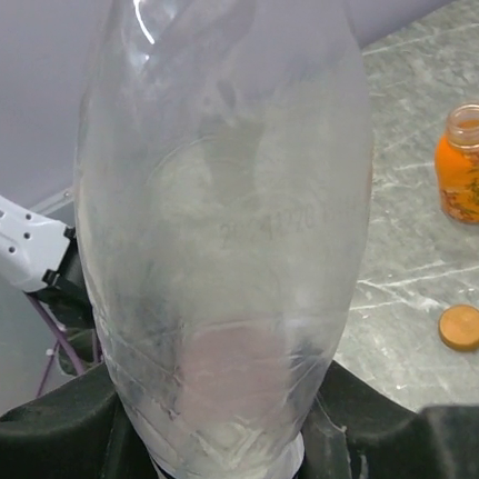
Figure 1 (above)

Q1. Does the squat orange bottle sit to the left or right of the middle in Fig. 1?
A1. Right.

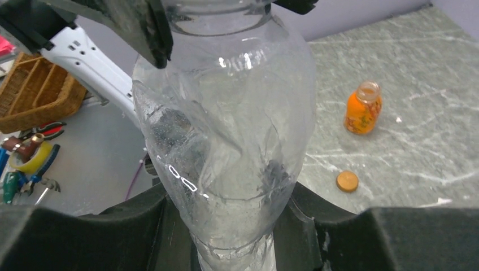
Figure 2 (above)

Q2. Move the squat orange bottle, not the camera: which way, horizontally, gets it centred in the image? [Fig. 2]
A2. Left.

